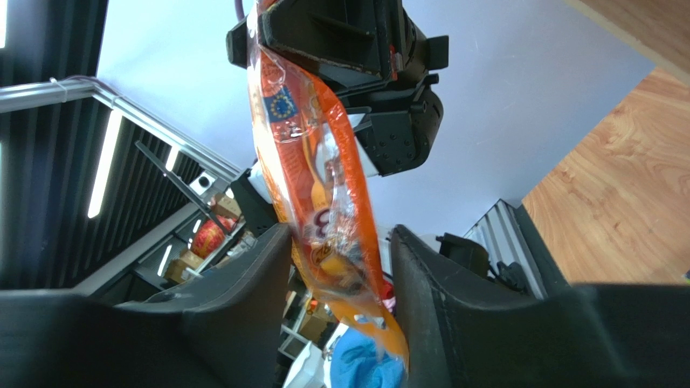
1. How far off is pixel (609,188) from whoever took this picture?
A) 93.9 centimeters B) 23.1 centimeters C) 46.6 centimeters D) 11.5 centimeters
C
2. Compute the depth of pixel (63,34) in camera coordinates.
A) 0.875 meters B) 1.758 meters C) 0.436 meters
B
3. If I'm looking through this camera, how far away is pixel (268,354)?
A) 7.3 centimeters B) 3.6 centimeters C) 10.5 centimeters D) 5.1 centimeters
C
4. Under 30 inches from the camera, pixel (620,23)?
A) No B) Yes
B
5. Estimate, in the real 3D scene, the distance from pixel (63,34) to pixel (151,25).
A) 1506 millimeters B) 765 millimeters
A
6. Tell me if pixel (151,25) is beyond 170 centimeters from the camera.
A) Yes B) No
B
